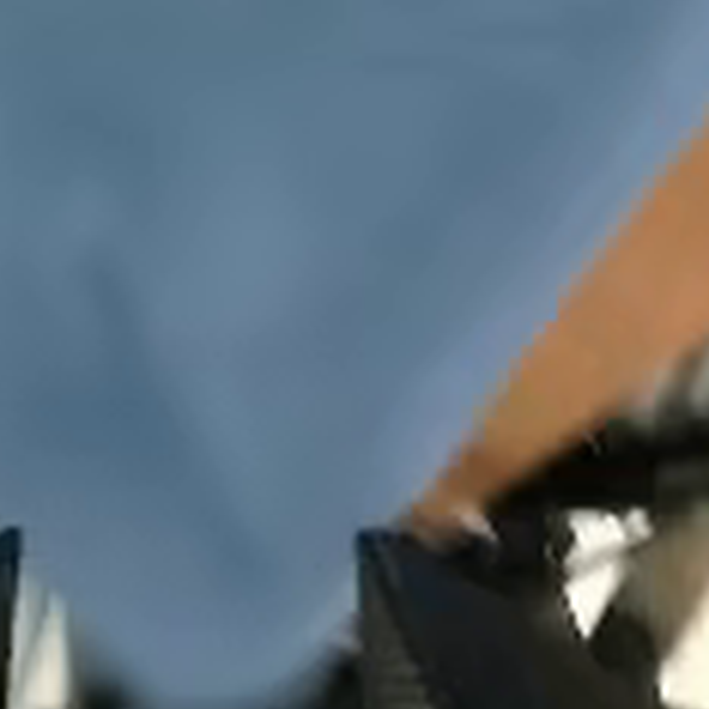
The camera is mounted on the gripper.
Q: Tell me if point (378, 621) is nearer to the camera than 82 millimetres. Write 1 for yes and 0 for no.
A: 0
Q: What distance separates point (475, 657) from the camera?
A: 154 millimetres.
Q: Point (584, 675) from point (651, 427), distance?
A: 322 millimetres.
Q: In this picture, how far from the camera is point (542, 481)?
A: 468 millimetres.
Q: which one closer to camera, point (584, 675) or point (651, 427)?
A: Point (584, 675).
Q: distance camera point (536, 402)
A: 446 millimetres.
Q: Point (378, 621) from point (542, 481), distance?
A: 293 millimetres.
